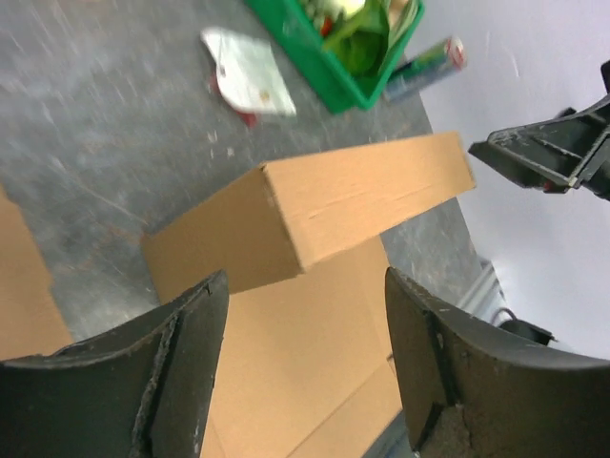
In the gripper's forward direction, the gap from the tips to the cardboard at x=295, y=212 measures 0.052 m.
